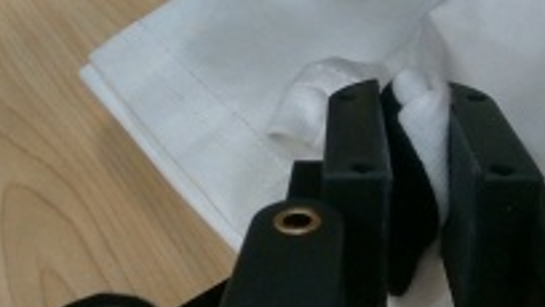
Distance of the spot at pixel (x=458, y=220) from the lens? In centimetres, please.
8.2 centimetres
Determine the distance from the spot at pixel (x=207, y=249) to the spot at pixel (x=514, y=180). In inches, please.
4.2 inches
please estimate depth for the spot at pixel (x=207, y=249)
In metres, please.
0.164 metres
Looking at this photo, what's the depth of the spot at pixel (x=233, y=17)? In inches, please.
8.4 inches
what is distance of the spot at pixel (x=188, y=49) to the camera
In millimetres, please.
209 millimetres
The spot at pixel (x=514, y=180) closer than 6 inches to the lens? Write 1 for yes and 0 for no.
1
